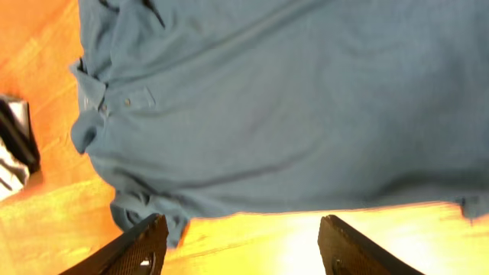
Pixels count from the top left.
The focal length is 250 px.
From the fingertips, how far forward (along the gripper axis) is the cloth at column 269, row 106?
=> ~270 millimetres
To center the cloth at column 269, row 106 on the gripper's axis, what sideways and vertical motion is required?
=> 37 millimetres to the right and 38 millimetres down
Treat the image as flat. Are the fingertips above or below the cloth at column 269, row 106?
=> below
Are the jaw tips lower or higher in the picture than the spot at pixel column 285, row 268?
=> higher
